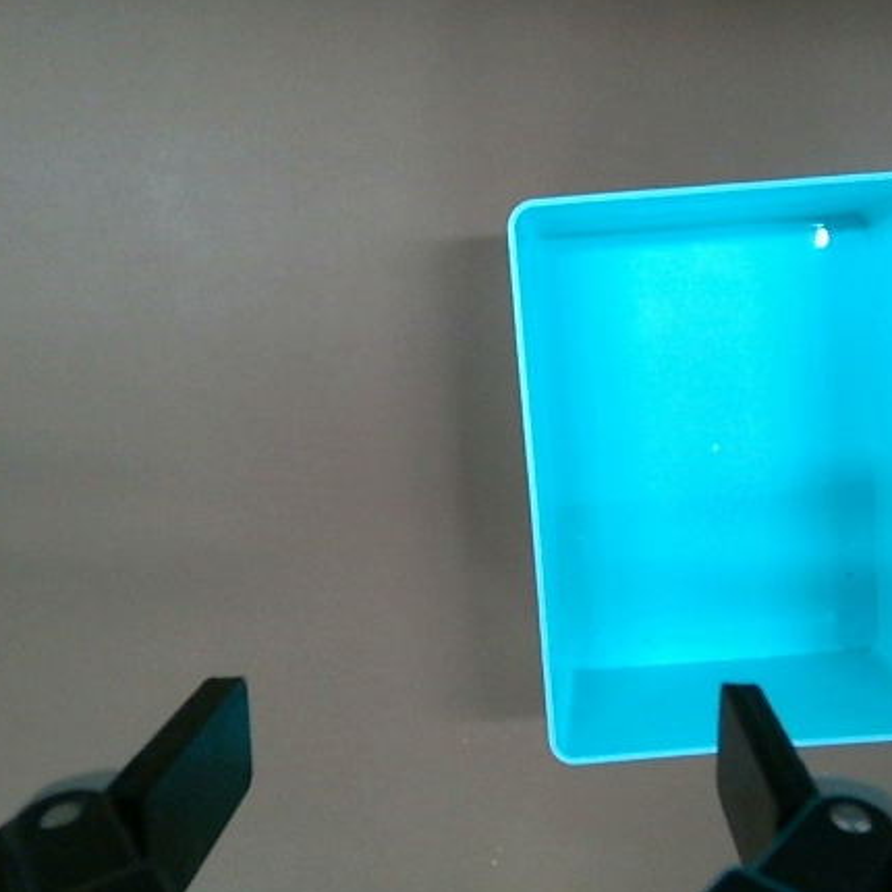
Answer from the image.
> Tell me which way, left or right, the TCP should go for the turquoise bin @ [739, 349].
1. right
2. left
1
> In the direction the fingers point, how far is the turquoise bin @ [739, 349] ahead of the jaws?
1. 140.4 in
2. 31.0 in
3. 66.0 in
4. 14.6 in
4
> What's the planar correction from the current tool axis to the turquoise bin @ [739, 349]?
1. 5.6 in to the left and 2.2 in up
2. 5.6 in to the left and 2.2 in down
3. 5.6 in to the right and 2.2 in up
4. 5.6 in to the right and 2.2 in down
3
